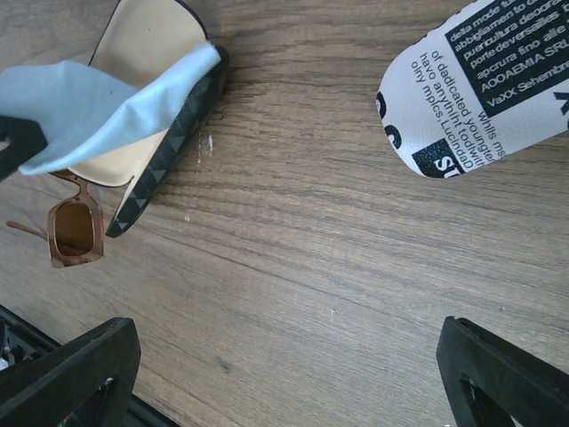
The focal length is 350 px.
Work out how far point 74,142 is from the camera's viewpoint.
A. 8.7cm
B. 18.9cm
B. 18.9cm
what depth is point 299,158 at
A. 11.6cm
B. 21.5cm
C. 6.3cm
B. 21.5cm
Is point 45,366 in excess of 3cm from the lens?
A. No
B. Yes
B. Yes
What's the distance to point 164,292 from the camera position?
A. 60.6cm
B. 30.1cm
B. 30.1cm
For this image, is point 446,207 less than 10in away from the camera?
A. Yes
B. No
A. Yes
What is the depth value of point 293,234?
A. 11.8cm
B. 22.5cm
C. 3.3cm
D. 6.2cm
B. 22.5cm
